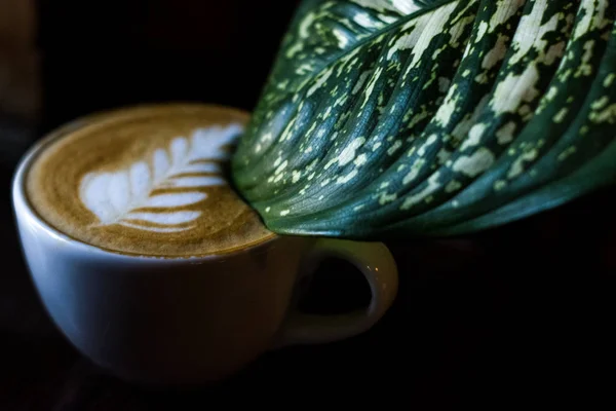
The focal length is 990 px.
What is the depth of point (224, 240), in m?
0.306
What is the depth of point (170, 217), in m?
0.318
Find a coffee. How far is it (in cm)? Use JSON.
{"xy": [147, 182], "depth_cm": 33.9}
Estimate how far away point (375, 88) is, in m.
0.295
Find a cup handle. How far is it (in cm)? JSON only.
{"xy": [353, 321], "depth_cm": 32.4}
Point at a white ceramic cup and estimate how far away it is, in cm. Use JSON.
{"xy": [188, 299], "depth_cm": 29.4}
